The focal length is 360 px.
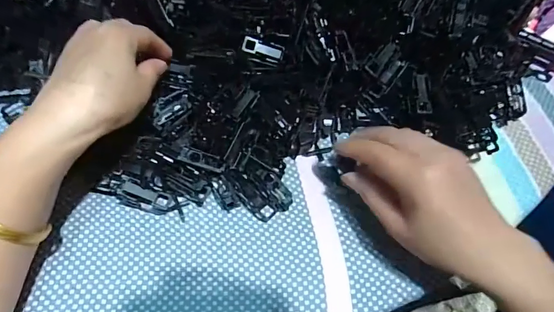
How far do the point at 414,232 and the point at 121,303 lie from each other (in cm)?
20.8

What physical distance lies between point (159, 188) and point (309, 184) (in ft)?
0.41

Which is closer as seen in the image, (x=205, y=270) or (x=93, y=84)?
(x=93, y=84)

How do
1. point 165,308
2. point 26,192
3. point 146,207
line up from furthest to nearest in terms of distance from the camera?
point 146,207 > point 165,308 > point 26,192

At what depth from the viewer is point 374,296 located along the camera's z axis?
0.27 meters

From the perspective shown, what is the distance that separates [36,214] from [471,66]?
1.201ft

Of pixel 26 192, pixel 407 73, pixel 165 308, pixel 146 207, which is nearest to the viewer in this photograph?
pixel 26 192

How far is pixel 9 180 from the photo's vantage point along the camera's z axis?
0.21 meters

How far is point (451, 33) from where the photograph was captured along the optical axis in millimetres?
320

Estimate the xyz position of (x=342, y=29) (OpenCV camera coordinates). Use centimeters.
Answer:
(5.8, -11.2, 31.9)

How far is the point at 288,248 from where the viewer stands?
28.5 centimetres

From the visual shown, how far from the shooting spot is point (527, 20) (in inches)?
15.40

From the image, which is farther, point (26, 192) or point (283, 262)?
point (283, 262)

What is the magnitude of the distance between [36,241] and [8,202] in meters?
0.04

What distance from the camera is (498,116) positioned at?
35.4cm

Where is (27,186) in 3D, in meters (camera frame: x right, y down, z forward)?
(-0.147, 0.018, 0.213)

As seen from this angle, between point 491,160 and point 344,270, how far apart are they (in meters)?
0.18

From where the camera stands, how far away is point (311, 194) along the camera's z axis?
310 millimetres

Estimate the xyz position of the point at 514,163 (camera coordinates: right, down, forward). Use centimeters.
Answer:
(22.1, 0.7, 33.7)

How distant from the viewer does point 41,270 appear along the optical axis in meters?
0.27

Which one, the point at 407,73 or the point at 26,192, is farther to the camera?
the point at 407,73

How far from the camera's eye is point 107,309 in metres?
0.26

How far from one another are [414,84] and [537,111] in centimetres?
15.5
